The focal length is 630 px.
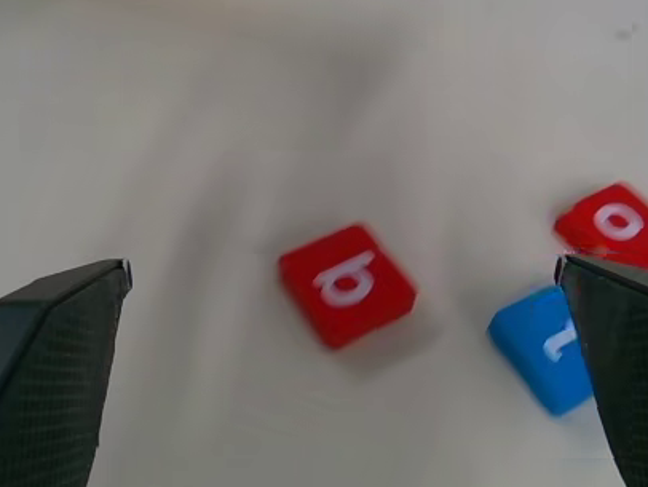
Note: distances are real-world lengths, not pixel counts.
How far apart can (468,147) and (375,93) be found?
0.044 metres

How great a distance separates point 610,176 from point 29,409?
0.211 meters

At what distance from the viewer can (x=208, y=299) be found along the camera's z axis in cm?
18.7

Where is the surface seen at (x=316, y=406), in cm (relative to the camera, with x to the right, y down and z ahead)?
(-0.2, 4.4, 17.0)

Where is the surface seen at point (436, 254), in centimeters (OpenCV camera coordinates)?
(3.6, 0.4, 20.2)

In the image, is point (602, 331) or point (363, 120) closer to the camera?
point (602, 331)

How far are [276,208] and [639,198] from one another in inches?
4.72

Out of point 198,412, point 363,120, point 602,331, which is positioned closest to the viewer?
point 602,331

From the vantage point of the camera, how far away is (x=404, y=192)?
0.715 feet

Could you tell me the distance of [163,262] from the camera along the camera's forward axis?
19.3 cm

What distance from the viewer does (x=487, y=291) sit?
195 millimetres

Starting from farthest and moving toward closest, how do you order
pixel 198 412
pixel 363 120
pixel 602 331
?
pixel 363 120 → pixel 198 412 → pixel 602 331

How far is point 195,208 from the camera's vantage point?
20.7 centimetres

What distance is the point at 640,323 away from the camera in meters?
0.081

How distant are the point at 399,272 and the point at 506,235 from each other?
1.78 inches

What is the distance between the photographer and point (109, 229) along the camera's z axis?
0.198 m

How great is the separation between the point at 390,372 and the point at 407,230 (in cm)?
5.1

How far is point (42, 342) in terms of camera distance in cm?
7.0

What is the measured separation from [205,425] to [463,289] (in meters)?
0.087

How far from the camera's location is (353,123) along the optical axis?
237 mm

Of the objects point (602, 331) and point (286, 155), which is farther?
point (286, 155)

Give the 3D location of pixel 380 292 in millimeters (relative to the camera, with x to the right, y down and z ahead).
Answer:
(16, 14, 182)
